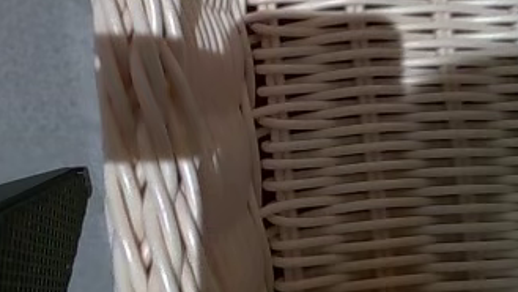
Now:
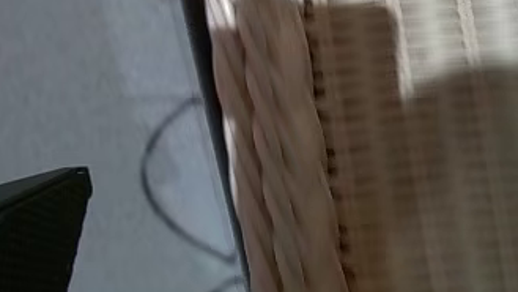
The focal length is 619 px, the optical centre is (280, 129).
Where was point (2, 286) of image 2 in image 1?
on the gripper
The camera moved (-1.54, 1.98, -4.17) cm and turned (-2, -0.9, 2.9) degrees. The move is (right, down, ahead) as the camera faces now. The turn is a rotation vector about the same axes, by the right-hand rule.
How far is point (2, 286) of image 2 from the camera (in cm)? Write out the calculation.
Same point in image 1: it moves with the camera, so can't triangulate
Depth ≈ 7.8 cm
